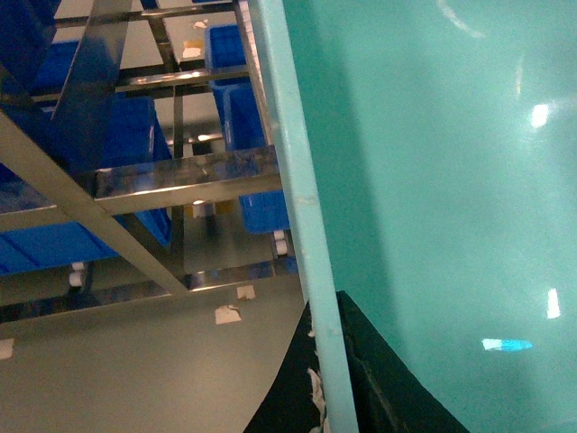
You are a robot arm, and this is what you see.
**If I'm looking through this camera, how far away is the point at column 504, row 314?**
About 6.3 inches

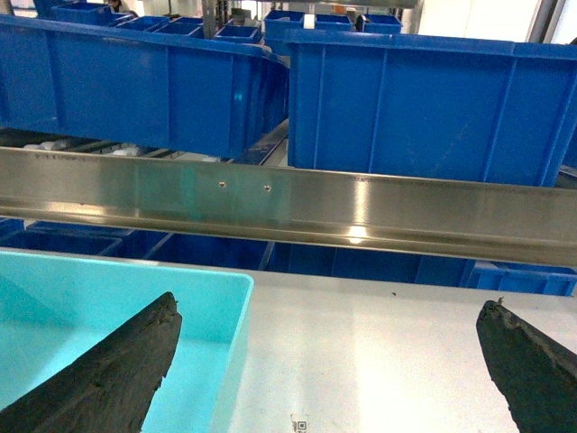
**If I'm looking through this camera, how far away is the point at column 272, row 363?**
About 16.1 inches

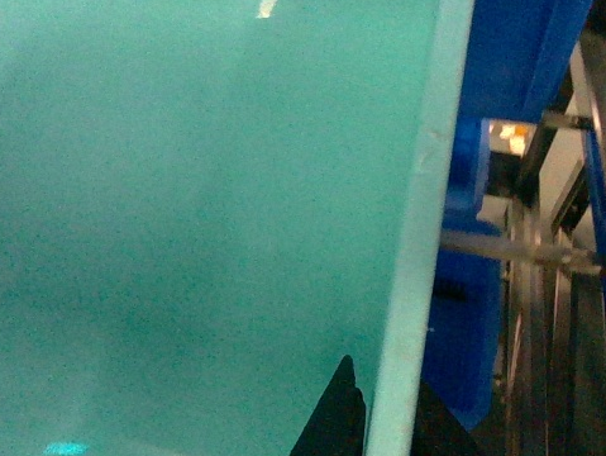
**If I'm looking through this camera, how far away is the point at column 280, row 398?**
About 5.7 inches

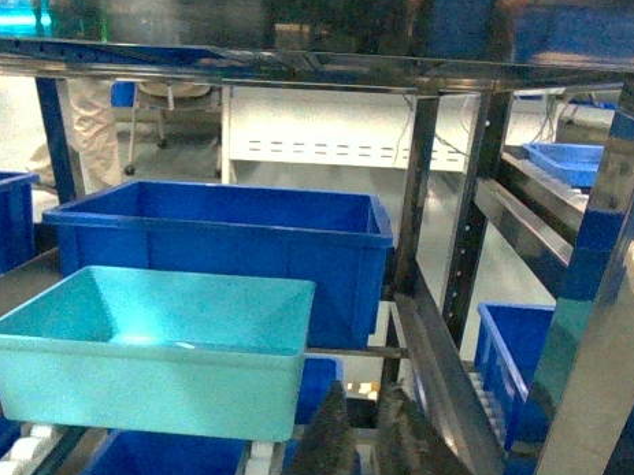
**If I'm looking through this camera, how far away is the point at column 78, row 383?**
About 21.6 inches

